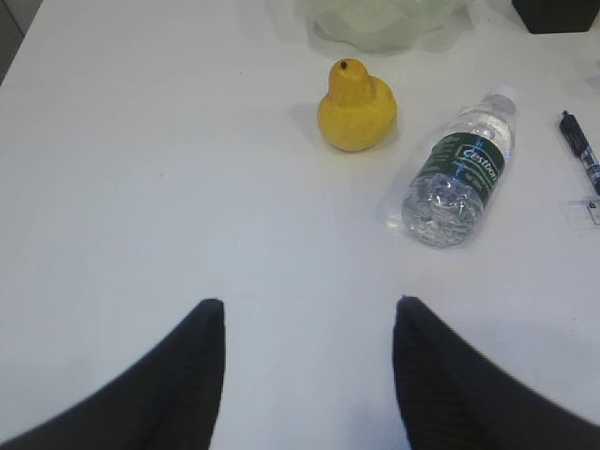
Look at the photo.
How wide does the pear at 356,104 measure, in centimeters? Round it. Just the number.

7

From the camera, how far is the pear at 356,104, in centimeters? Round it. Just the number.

41

